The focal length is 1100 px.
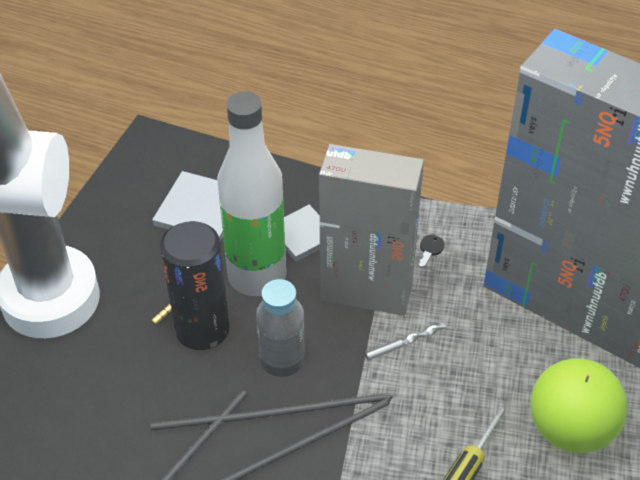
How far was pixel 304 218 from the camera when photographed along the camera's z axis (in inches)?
45.65

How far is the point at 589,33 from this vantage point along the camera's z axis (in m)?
2.684

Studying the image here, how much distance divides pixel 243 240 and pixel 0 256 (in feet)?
4.336

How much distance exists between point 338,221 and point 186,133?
323 mm

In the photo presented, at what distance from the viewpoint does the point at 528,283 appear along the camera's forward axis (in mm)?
1062

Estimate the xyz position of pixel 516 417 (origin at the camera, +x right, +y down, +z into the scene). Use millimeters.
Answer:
(180, 162, 1009)

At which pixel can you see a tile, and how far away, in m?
(191, 203), 1.174 m

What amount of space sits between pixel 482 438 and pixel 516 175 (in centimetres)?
23.5

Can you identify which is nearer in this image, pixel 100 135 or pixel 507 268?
pixel 507 268

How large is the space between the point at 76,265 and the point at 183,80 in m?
1.547

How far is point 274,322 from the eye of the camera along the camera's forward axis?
0.983 metres

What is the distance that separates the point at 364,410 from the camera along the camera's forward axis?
100.8 cm

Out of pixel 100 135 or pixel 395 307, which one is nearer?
pixel 395 307

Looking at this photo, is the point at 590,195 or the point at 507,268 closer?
the point at 590,195

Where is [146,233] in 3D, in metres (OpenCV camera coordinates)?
(-0.182, -0.007, 1.159)

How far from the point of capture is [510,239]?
103.6 cm

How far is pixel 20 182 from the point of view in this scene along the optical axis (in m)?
0.925

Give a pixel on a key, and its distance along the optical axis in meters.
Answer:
(430,247), 1.139 meters

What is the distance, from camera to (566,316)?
1.059 m
